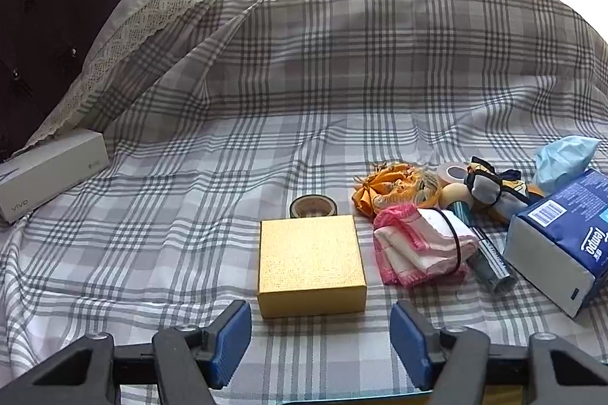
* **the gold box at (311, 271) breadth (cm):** 8.5
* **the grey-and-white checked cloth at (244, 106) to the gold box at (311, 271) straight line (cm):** 39.0
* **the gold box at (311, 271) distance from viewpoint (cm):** 33.0
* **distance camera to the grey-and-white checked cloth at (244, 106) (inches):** 24.8
